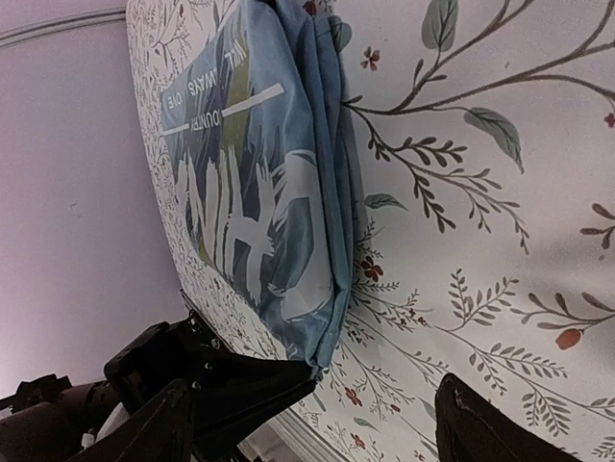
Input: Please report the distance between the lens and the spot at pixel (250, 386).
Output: Around 6.1 inches.
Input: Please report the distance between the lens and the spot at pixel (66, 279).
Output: Around 24.5 inches.
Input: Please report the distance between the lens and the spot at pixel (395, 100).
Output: Around 4.8 inches.
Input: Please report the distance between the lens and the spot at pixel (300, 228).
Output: Around 6.0 inches.
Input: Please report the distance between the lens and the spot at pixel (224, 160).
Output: Around 9.3 inches.
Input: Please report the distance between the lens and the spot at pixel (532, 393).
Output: Around 4.1 inches.
